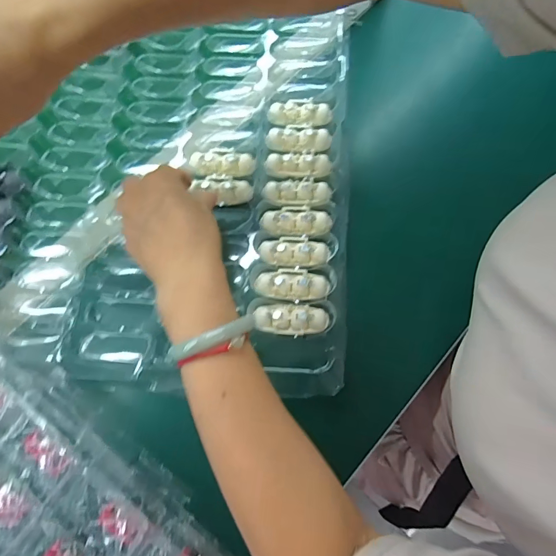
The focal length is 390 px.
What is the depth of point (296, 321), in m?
0.33
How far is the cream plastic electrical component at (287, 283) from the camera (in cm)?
34.3
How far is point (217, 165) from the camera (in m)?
0.38
